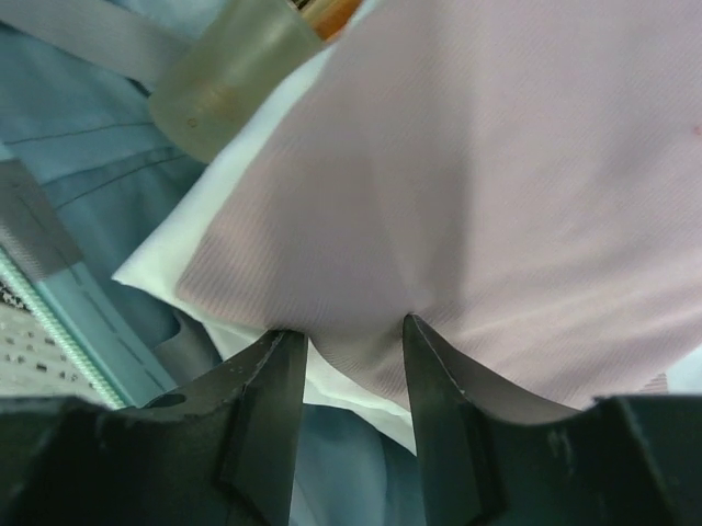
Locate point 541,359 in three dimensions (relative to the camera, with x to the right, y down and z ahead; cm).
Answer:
(7.1, 3.5, 16.4)

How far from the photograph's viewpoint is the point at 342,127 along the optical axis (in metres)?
0.117

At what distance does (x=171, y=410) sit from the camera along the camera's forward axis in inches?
2.63

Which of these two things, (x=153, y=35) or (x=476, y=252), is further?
(x=153, y=35)

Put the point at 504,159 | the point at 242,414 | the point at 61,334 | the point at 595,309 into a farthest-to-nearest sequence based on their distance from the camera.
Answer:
the point at 595,309 > the point at 504,159 > the point at 61,334 > the point at 242,414

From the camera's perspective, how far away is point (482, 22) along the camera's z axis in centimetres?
11.6

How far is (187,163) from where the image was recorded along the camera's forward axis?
18.1 centimetres

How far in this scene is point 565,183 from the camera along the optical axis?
13.6 cm

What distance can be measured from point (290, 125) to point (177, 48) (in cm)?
9.6

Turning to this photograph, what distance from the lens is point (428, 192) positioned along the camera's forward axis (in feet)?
0.434

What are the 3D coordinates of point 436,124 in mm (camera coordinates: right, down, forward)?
(23, -42, 125)

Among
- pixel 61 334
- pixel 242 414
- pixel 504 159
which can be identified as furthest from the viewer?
pixel 504 159

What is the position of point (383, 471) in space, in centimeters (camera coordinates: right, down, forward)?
(1.4, 10.5, 21.9)

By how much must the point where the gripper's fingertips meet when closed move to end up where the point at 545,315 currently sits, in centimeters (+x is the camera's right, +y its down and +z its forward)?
(7.1, -0.2, 0.7)

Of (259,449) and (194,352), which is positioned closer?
(259,449)

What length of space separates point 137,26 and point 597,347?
21.7cm

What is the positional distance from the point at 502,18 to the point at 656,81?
5.4cm

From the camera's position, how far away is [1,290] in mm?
222

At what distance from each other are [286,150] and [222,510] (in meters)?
0.083

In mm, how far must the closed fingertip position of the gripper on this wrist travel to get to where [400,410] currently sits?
48

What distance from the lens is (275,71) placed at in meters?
0.161

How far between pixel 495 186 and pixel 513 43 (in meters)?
0.041

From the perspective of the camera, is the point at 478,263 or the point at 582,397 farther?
the point at 582,397

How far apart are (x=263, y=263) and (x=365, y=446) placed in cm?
13.9

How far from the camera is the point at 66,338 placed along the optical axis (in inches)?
4.32

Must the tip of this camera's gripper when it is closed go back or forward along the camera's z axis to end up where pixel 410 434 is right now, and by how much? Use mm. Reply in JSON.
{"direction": "forward", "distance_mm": 46}

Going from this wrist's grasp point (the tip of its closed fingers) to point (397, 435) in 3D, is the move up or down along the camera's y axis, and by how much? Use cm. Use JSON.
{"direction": "down", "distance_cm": 5.9}
